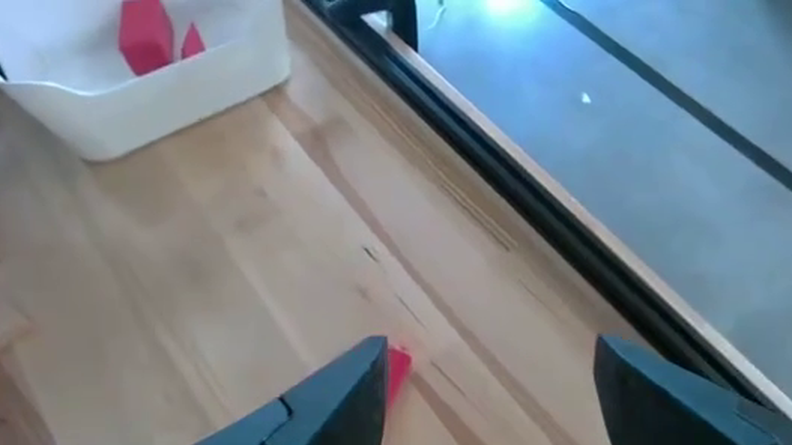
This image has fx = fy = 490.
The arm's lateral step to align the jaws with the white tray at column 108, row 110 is 9.9 in left.
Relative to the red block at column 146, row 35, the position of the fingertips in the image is lower.
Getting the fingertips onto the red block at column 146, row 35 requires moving 10.2 in left, 3.9 in up and 13.3 in forward.
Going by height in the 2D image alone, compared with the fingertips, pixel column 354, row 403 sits lower.
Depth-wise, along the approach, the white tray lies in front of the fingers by 10.2 in.
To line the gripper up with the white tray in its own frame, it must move 1.7 in up.
